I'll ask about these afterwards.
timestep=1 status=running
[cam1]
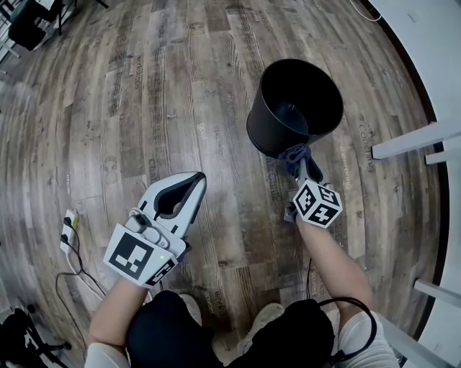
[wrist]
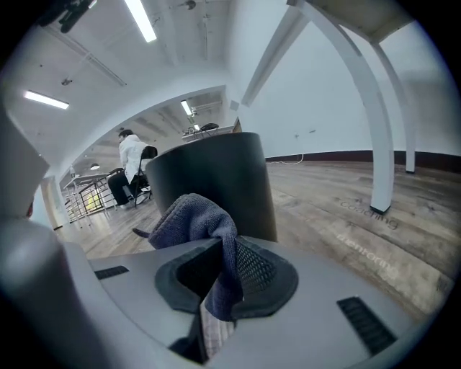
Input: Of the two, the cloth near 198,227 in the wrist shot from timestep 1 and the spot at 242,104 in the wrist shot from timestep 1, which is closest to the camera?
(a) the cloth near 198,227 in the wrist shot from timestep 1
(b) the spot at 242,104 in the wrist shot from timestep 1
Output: (a) the cloth near 198,227 in the wrist shot from timestep 1
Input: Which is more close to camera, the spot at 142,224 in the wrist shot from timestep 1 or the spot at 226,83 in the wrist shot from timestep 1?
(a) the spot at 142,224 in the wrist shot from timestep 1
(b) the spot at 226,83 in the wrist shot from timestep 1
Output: (a) the spot at 142,224 in the wrist shot from timestep 1
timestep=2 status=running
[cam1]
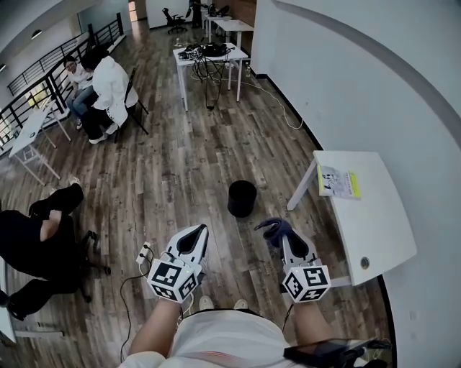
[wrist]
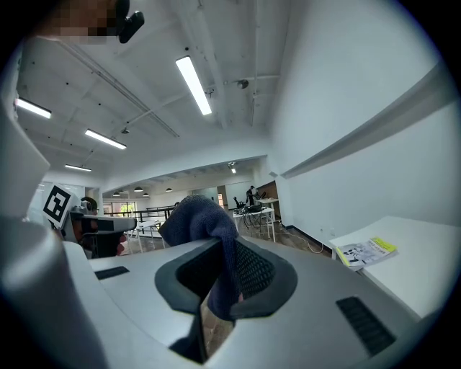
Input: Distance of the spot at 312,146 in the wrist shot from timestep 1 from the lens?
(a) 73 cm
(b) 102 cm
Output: (b) 102 cm
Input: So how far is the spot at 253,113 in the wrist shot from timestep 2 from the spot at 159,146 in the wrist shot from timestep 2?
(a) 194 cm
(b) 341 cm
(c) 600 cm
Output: (b) 341 cm
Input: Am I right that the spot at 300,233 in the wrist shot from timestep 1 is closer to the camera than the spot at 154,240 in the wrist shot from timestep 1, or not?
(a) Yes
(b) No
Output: (b) No
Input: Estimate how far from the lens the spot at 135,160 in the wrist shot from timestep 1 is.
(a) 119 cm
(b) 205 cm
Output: (a) 119 cm
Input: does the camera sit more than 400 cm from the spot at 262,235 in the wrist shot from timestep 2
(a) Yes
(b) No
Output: (b) No
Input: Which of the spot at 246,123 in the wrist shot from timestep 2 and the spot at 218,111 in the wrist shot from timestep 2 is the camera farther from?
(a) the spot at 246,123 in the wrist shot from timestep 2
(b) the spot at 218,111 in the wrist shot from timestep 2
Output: (a) the spot at 246,123 in the wrist shot from timestep 2
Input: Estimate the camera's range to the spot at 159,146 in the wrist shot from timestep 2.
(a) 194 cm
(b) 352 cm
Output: (b) 352 cm
